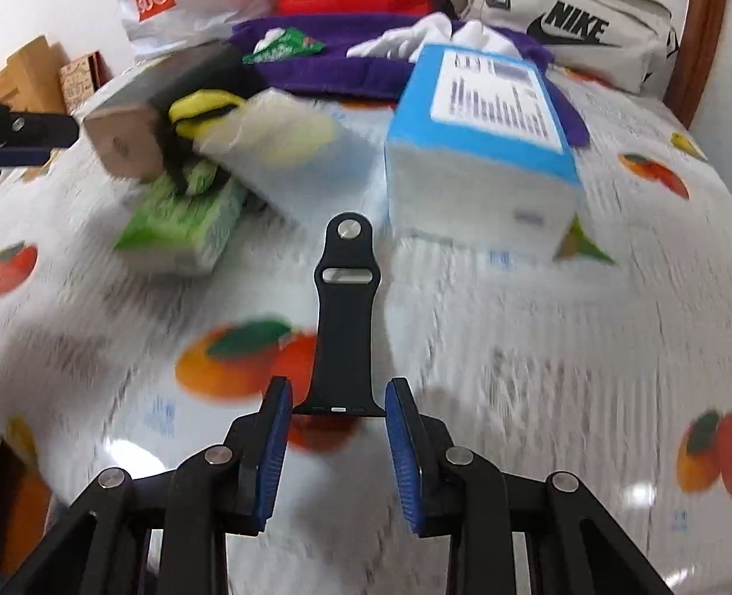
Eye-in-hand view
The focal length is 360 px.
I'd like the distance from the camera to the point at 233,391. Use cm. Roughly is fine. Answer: 14
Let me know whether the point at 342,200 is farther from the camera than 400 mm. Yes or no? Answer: no
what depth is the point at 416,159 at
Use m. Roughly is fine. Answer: 0.14
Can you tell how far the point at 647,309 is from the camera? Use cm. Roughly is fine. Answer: 16
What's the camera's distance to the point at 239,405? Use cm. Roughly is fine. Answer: 13
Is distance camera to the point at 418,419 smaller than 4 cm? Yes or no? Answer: no
